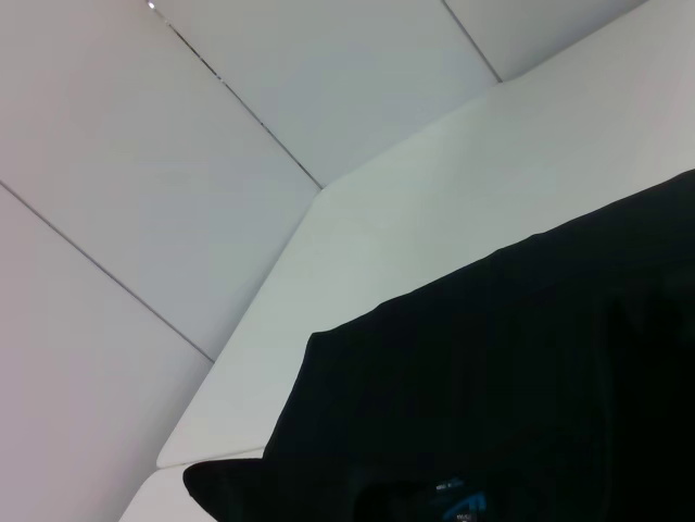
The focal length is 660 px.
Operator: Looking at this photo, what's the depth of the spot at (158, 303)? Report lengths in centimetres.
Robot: Around 94.3 cm
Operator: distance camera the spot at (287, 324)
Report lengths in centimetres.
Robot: Around 86.2 cm
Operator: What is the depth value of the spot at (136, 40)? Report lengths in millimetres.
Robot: Around 1002 mm
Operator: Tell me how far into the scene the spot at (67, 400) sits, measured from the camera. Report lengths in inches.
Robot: Around 32.8 in
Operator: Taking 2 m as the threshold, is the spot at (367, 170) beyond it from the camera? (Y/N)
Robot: N
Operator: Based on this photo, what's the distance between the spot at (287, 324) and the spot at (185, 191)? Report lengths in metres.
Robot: Around 0.294 m
